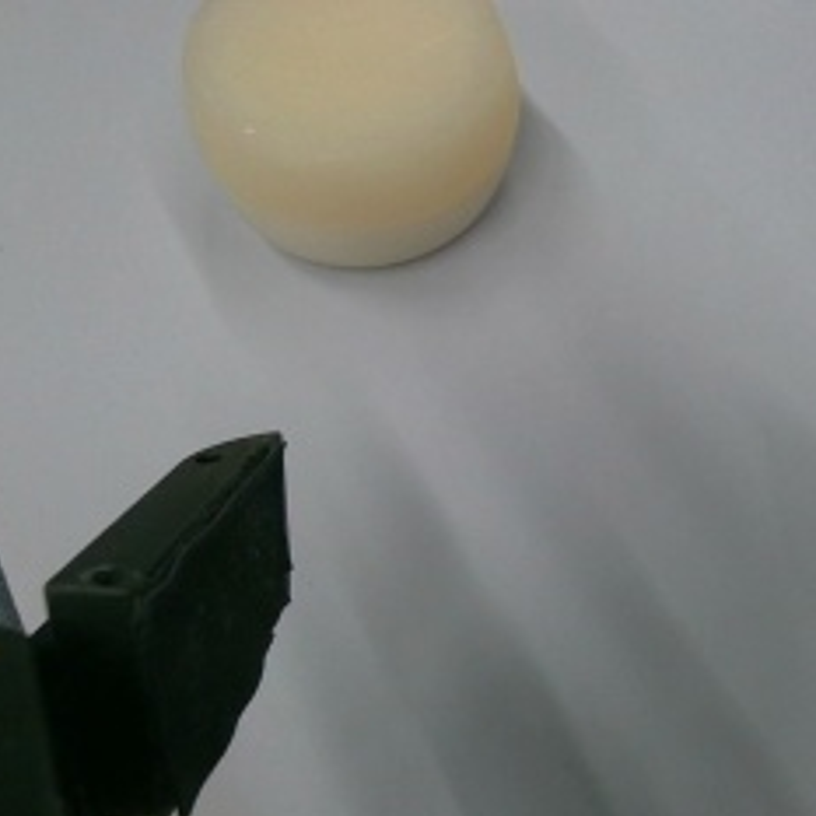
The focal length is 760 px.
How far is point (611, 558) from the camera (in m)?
0.138
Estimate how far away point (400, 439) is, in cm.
14.8
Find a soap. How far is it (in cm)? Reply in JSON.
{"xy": [351, 96], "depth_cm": 13.6}
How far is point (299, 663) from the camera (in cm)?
13.2
